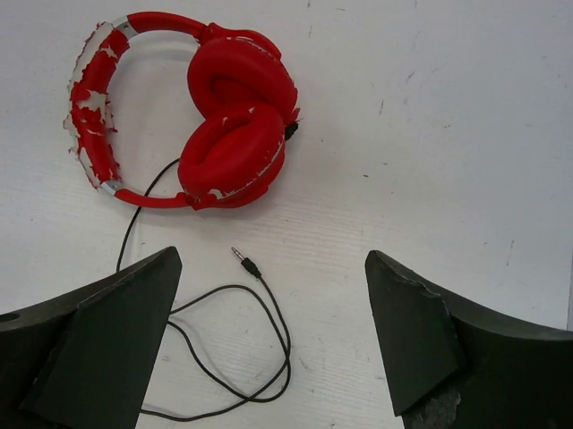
(1) Tell me if the headphones is on the right or left side of the gripper as shown in the photo. Answer in JSON.
Solution: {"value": "left"}
(2) From the wrist camera's view, toward which side should the earcup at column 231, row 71 be moved to get in line with the gripper? Answer in JSON.
Solution: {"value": "right"}
